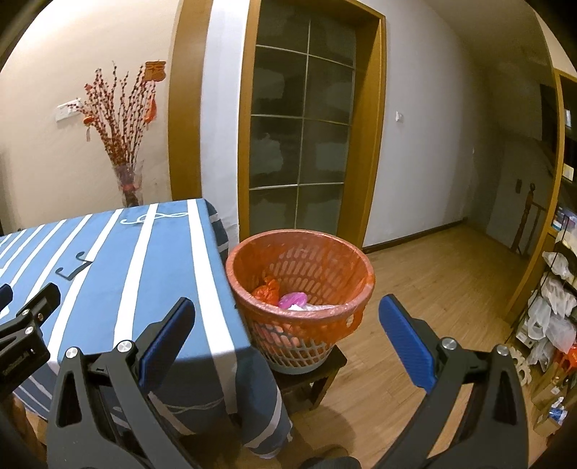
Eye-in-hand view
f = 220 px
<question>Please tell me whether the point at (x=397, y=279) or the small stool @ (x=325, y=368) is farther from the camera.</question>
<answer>the point at (x=397, y=279)</answer>
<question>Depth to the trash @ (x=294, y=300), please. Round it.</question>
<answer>Somewhere near 45 cm.</answer>
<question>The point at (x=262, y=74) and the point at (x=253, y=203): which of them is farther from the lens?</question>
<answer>The farther one is the point at (x=253, y=203).</answer>
